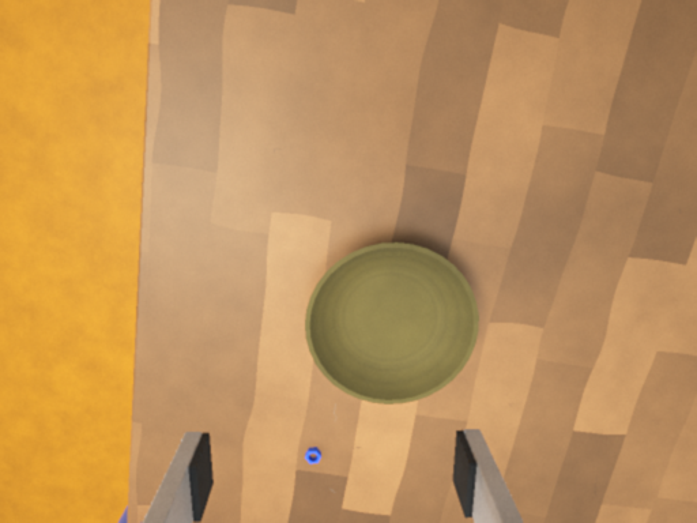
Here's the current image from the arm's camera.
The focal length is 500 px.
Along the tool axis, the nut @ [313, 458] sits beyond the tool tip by 177mm.
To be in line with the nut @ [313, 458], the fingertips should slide 15mm left.
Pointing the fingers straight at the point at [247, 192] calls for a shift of 52mm left and 52mm up.
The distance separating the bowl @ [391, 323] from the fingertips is 180mm.
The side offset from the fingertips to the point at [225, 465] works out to 78mm left.
